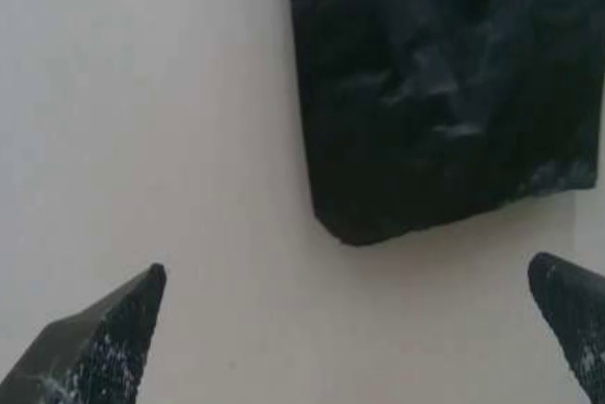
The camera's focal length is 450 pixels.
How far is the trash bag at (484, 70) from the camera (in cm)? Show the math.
True size ≈ 28.9 cm
Edges: (297, 70), (604, 70)
Size in pixels = 604 − 297 = 307 px
Depth = focal length × true size ÷ size in pixels = 450 × 28.9 ÷ 307 = 42.4 cm
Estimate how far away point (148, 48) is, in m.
0.42
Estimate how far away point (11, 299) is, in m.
0.45
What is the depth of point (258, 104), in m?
0.44
